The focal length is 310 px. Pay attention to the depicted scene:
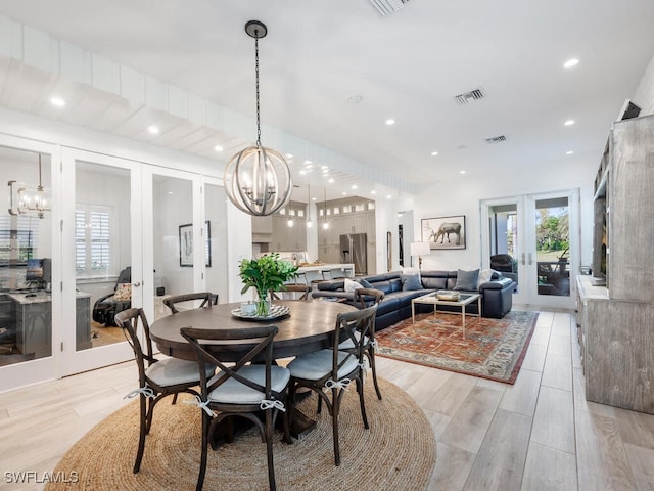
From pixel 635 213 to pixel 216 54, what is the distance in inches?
140

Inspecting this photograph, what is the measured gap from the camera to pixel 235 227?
4824mm

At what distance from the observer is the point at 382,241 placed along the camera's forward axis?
28.8ft

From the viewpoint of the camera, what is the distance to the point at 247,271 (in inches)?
87.7

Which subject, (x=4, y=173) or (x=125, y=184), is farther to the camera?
(x=125, y=184)

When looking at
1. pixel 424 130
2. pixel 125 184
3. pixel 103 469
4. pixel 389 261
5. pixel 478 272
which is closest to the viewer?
pixel 103 469

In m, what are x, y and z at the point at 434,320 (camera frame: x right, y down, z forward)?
(1.82, 1.27, 5.25)

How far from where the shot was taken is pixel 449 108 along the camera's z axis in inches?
153

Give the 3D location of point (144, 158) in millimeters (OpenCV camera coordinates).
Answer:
(-2263, -1084, 3863)

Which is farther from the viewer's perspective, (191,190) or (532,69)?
(191,190)

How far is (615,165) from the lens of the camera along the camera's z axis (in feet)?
7.66

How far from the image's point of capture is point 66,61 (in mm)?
2494

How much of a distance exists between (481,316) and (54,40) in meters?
6.42

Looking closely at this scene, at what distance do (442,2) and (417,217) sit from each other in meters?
6.43

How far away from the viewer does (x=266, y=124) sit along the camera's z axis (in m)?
4.12

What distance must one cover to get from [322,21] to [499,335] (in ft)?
14.2

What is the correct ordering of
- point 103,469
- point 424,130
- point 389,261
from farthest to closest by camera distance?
point 389,261 > point 424,130 > point 103,469

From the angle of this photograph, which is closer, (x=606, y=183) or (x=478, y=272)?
(x=606, y=183)

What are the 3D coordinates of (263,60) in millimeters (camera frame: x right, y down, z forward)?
(-574, -1659, 2801)

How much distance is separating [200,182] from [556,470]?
4613 mm

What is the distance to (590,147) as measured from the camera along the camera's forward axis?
5.56 meters

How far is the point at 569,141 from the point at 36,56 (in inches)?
271

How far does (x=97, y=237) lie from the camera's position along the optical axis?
3.54 m
